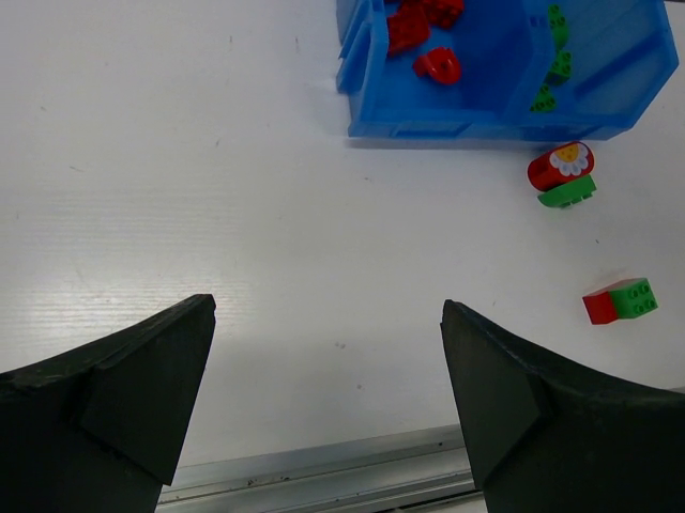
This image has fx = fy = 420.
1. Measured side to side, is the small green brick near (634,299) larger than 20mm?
yes
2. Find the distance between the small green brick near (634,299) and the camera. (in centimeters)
42.4cm
